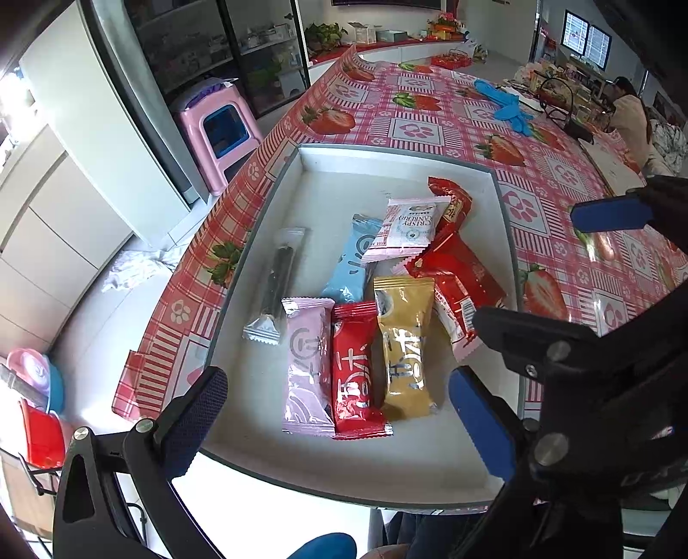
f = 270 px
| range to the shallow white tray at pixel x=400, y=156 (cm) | 23 |
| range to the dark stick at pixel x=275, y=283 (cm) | 20 |
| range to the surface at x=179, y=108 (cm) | 72 |
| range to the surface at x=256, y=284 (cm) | 20 |
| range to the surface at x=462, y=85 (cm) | 40 |
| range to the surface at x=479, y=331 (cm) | 9 |
